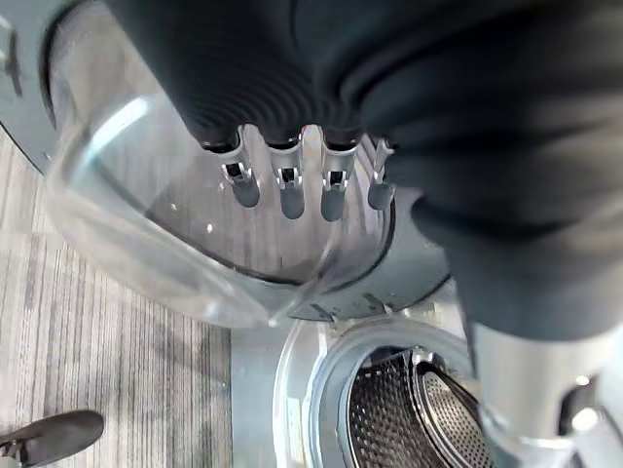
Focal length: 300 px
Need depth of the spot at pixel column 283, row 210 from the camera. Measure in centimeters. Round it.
20 centimeters
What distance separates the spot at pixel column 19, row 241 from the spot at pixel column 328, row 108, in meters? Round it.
0.62 meters
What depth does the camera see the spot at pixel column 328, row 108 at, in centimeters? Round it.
7 centimeters
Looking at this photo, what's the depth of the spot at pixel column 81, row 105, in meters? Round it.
0.20 meters
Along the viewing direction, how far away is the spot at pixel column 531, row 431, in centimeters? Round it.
7 centimeters
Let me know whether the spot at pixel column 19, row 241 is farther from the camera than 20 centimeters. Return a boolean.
true
